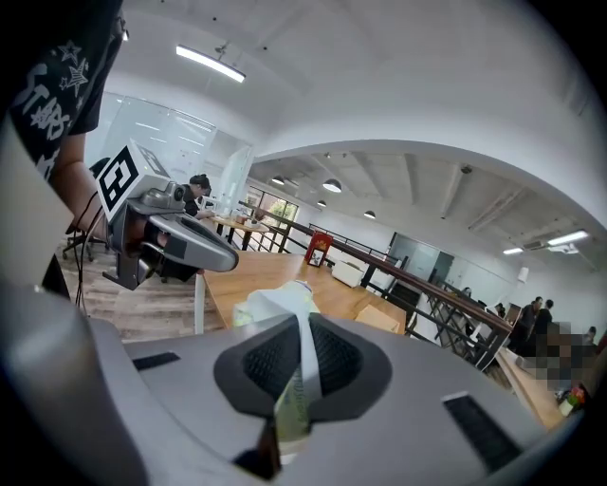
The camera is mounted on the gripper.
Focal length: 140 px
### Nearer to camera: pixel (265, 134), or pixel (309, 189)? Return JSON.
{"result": "pixel (265, 134)"}

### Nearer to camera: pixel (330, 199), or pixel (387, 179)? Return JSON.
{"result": "pixel (387, 179)"}

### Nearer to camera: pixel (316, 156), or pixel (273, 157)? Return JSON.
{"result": "pixel (273, 157)"}

